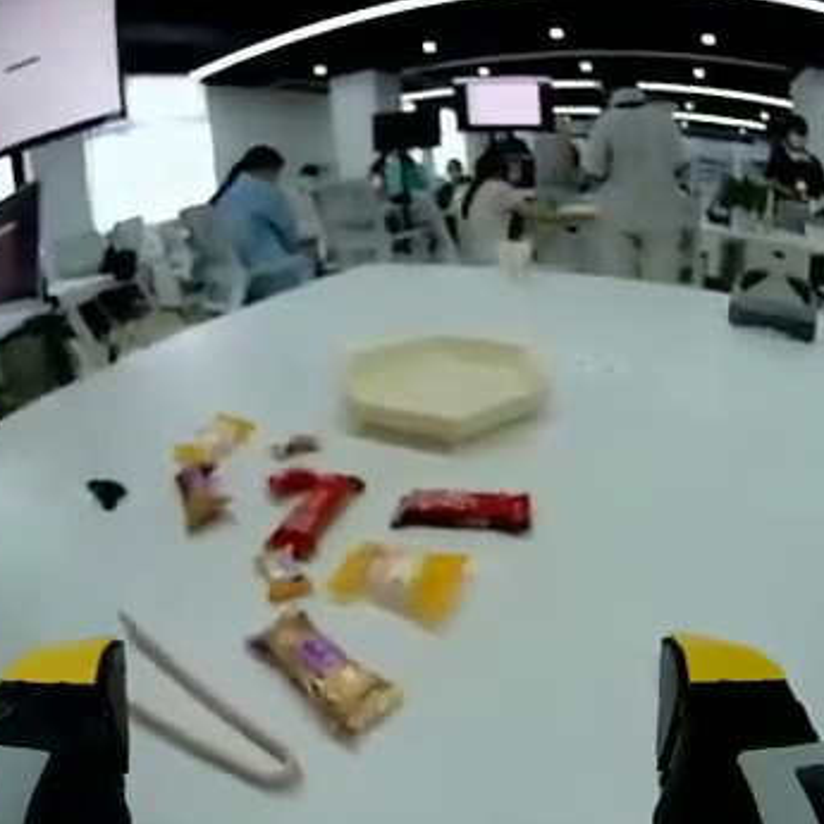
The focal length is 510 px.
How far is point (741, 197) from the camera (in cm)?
232.0
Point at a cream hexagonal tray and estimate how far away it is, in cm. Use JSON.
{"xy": [440, 390], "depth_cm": 52.9}
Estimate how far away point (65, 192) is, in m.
3.741
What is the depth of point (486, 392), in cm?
51.6
